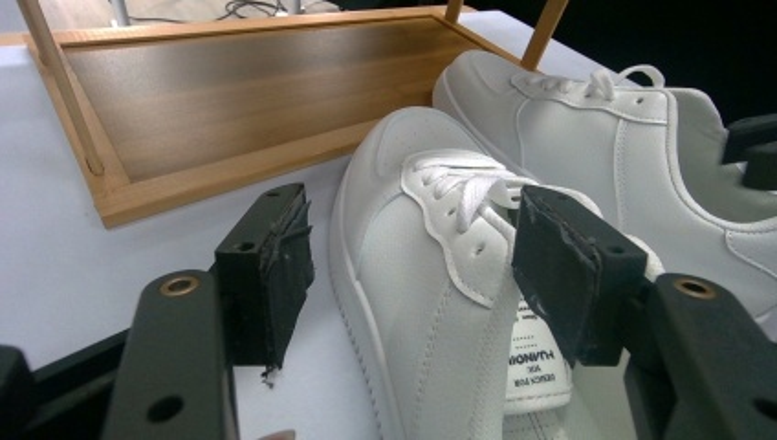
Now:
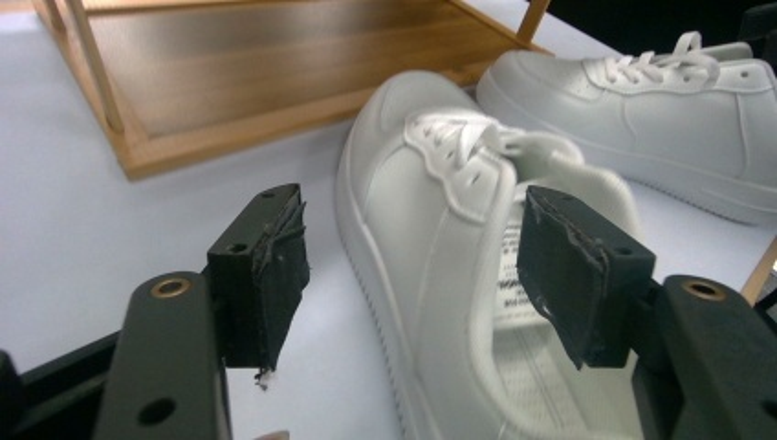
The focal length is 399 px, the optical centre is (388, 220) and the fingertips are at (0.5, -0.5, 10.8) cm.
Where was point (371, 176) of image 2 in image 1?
[365, 227]
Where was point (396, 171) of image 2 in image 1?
[392, 224]
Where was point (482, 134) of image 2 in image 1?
[489, 191]
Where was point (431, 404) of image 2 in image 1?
out of view
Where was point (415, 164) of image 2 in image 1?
[412, 216]
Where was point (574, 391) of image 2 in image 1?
out of view
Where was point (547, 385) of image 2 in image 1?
out of view
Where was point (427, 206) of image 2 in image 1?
[425, 269]
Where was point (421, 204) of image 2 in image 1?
[419, 266]
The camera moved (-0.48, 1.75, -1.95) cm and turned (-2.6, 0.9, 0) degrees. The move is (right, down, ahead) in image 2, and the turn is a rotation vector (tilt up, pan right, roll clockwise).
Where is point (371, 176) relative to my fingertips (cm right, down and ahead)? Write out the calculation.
Match in image 1: (365, 227)
Lens distortion: small
Without the rotation = (365, 227) rotated by (2.6, -0.9, 0) degrees = (359, 209)
Disparity in y = 209 - 176 = 33 px
Pixels from centre = 209 - 220 = -11 px
Depth = (focal length * move down - pixels from centre * move ahead) / disparity = (399 * 1.75 - (-11) * (-1.95)) / 33 = (698.25 - 21.45) / 33 = 676.8 / 33 = 20.5 cm
Right of the camera = (x - centre x) * depth / focal length = (371 - 388) * 20.5 / 399 = -0.9 cm
Down from the camera = (y - centre y) * depth / focal length = (176 - 220) * 20.5 / 399 = -2.3 cm
From the fingertips = (right, down, depth) - fingertips = (-0.9, -2.3, 20.5) - (0.5, -0.5, 10.8) = (-1.4, -1.8, 9.7) cm
Is that point where the fingertips would close? no
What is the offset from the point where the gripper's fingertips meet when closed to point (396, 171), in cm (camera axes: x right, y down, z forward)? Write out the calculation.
Match in image 1: (392, 224)
Lens distortion: small
Without the rotation = (392, 224) rotated by (2.6, -0.9, 0) degrees = (386, 206)
Disparity in y = 206 - 171 = 35 px
Pixels from centre = 206 - 220 = -14 px
Depth = (focal length * move down - pixels from centre * move ahead) / disparity = (399 * 1.75 - (-14) * (-1.95)) / 35 = (698.25 - 27.3) / 35 = 670.95 / 35 = 19.2 cm
Right of the camera = (x - centre x) * depth / focal length = (396 - 388) * 19.2 / 399 = 0.4 cm
Down from the camera = (y - centre y) * depth / focal length = (171 - 220) * 19.2 / 399 = -2.4 cm
From the fingertips = (right, down, depth) - fingertips = (0.4, -2.4, 19.2) - (0.5, -0.5, 10.8) = (-0.1, -1.9, 8.4) cm
Is that point where the fingertips would close? no
